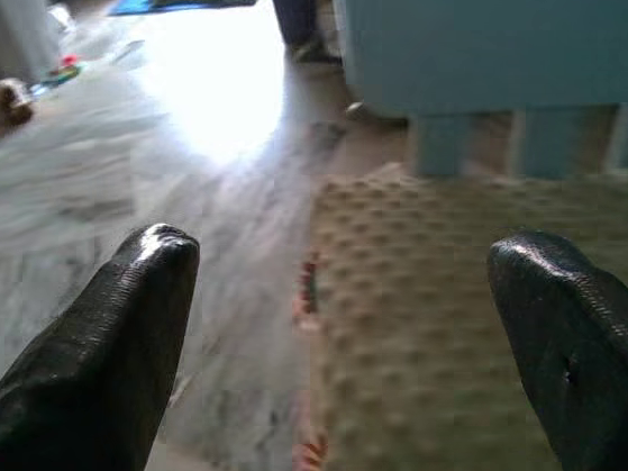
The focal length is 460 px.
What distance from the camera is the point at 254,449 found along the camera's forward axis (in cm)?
66.1

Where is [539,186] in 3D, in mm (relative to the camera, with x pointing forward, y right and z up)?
(371, 183, 40)

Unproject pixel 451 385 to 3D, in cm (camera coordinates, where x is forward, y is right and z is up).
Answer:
(24.9, 7.4, -8.1)

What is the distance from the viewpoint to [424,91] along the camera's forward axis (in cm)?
36.8

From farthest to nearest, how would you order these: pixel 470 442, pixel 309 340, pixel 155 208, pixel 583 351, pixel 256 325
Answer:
1. pixel 155 208
2. pixel 256 325
3. pixel 309 340
4. pixel 470 442
5. pixel 583 351

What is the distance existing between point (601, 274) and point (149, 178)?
3.796 ft

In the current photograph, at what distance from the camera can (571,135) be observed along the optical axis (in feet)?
1.268

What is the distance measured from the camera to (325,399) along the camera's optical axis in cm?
25.7

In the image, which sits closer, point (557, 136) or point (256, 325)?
point (557, 136)

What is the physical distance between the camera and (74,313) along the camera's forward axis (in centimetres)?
6.7

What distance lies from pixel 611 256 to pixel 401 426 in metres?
0.189

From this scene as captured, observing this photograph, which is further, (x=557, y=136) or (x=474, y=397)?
(x=557, y=136)

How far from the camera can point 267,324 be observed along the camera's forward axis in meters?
0.812

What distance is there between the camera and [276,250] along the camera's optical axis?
0.928 metres

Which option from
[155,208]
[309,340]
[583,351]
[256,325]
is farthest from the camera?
[155,208]

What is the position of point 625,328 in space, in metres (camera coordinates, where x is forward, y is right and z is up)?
(0.063, 0.043, -0.013)

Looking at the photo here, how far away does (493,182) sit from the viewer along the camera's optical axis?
0.379m

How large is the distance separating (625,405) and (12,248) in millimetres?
1138

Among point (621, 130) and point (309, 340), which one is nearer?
point (309, 340)

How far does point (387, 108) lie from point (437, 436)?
9.89 inches

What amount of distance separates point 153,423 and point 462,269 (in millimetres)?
261

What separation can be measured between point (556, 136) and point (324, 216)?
209 millimetres

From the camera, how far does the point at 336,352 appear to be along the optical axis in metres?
0.275
